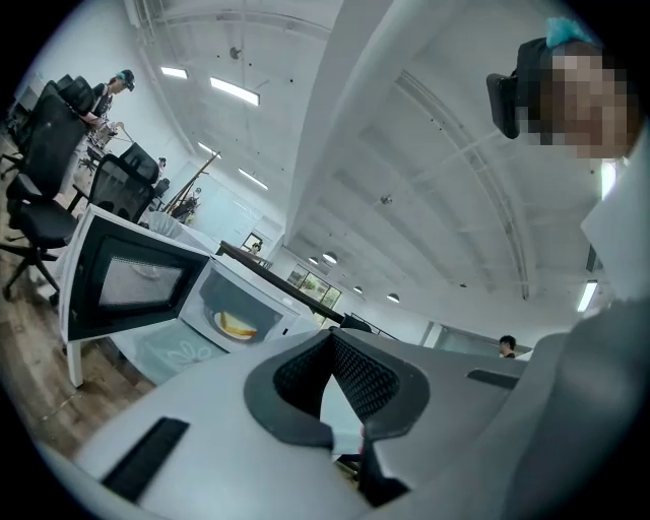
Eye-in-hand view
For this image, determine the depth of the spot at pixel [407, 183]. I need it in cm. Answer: Close to 242.1 centimetres.
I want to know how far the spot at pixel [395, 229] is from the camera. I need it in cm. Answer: The camera is 360.4 centimetres from the spot at pixel [395, 229].
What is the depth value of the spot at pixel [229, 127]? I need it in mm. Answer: Looks like 3017 millimetres.
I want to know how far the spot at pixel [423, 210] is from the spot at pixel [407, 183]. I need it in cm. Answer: Just about 68.7 centimetres.
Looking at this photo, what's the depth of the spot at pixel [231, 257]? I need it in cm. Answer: Maybe 111.6 centimetres.
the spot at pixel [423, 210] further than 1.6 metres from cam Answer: Yes.
